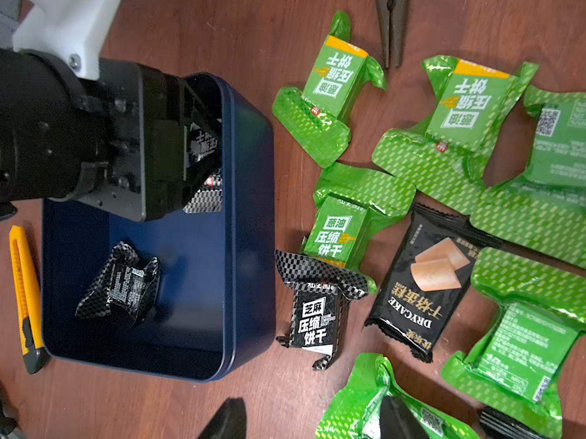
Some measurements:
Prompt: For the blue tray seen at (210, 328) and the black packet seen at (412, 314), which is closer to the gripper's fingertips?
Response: the black packet

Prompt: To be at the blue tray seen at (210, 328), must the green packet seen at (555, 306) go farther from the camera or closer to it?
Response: farther

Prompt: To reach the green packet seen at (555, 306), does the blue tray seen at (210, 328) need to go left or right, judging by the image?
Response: right

